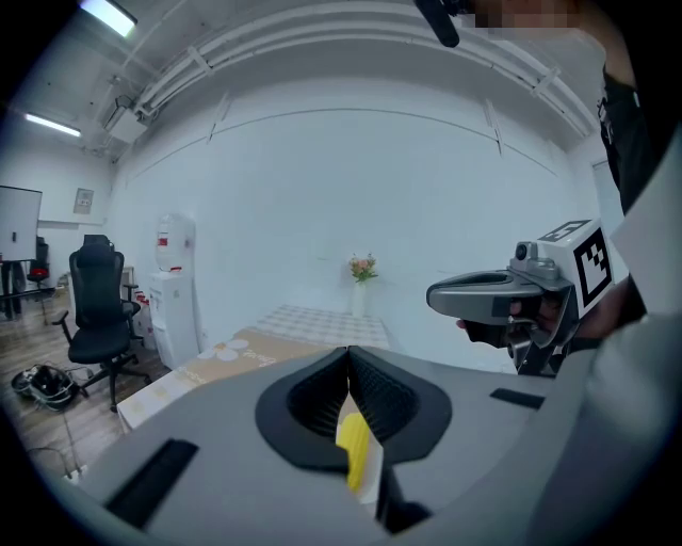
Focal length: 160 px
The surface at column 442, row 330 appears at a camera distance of 35.4 in.
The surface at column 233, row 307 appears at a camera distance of 41.6 in.
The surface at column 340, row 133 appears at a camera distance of 35.3 in.
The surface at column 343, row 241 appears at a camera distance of 37.2 in.
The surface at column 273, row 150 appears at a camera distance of 37.5 in.
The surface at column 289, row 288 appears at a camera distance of 39.3 in.
